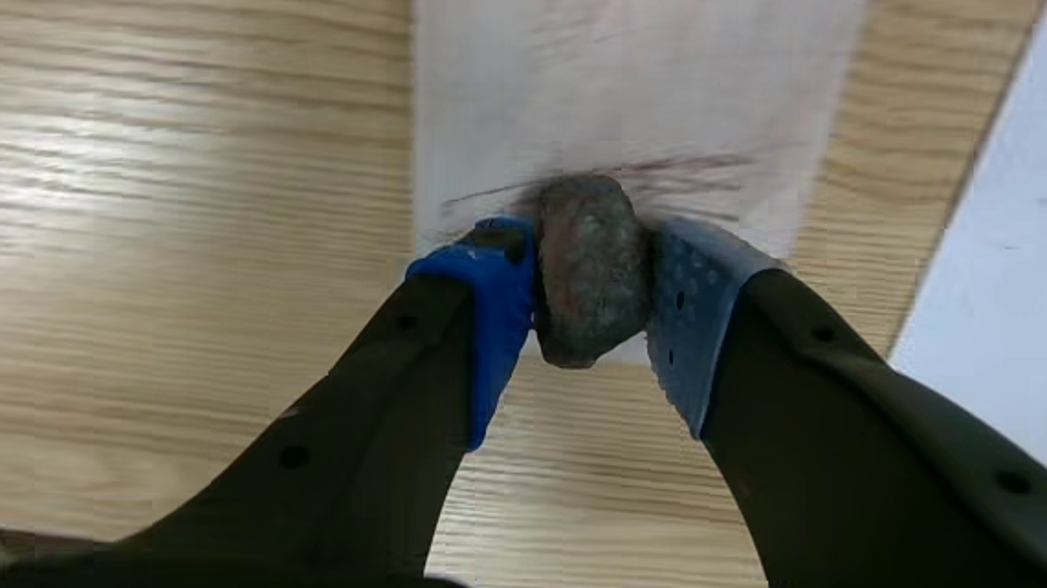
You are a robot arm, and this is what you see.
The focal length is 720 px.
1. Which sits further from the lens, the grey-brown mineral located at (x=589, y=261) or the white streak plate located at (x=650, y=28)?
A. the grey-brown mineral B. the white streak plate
A
